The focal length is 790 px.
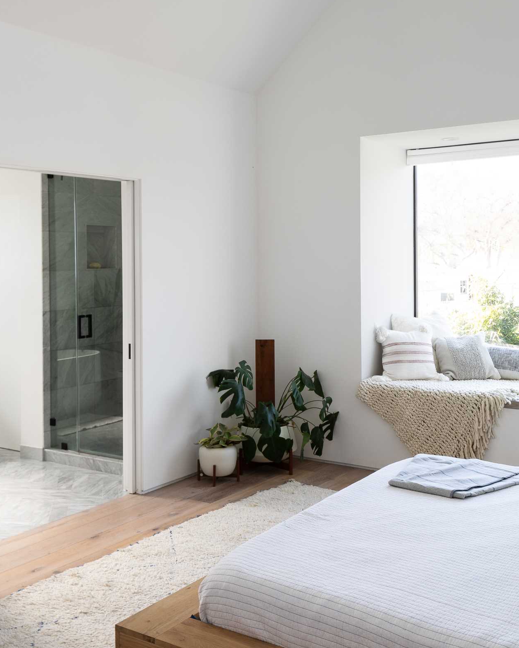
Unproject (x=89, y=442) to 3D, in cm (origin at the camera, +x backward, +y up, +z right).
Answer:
(-526, -77, -111)

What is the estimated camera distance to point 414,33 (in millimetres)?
4719

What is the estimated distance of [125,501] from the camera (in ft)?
14.9

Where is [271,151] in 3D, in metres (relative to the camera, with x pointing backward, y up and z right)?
(-5.41, 1.20, 0.09)

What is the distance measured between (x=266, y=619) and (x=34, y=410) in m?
3.46

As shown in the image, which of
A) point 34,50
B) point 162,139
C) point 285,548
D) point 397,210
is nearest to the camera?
point 285,548

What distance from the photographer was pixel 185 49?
4577mm

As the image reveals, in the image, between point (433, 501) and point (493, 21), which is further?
point (493, 21)

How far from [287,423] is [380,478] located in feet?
5.66

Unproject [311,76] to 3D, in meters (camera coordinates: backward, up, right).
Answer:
(-5.17, 1.65, 0.35)

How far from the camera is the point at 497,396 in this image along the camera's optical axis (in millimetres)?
4631

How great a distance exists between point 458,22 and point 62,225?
9.15ft

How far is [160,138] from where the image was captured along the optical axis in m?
4.65

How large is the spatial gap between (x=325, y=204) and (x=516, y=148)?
4.29 ft

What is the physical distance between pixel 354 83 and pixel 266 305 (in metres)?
1.62

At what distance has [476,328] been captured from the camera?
5.53 meters

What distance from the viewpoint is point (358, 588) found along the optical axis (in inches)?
90.3

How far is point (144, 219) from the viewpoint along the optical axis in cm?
454

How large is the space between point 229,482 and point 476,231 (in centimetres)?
243

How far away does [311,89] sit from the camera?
5.17 m

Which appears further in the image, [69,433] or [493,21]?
[69,433]

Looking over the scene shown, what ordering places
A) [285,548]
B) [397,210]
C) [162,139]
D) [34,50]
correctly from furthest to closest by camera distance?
[397,210], [162,139], [34,50], [285,548]

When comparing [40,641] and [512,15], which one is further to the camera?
[512,15]
